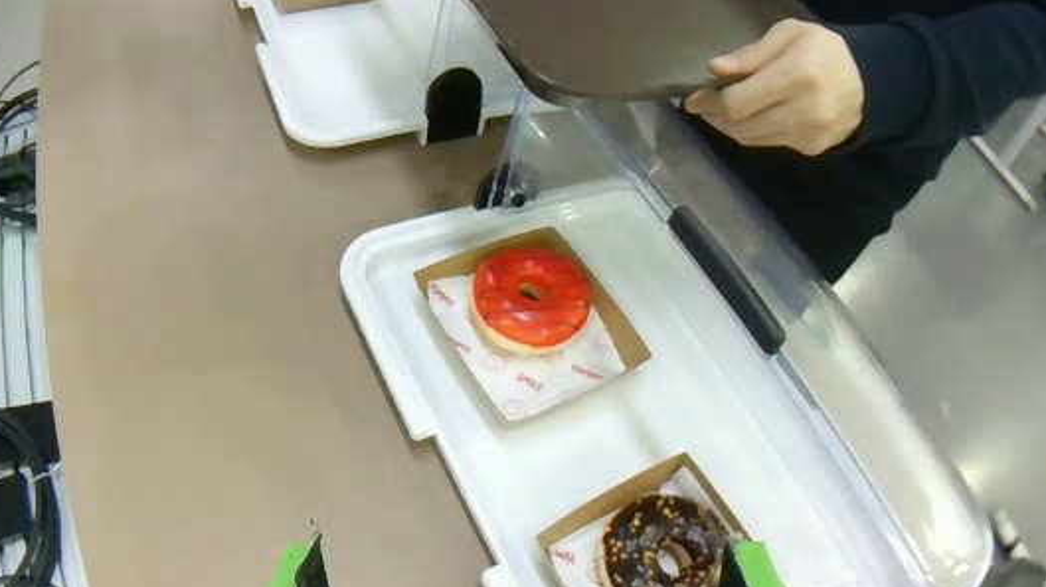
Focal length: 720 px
<question>If the brown box @ (x=291, y=2) were pushed sideways toward the image's nearest edge, would it go right or left?</question>
<answer>left</answer>
<question>Poking the brown box @ (x=291, y=2) so it moves toward the image's vertical centre line: left or right side?</question>
<answer>left</answer>
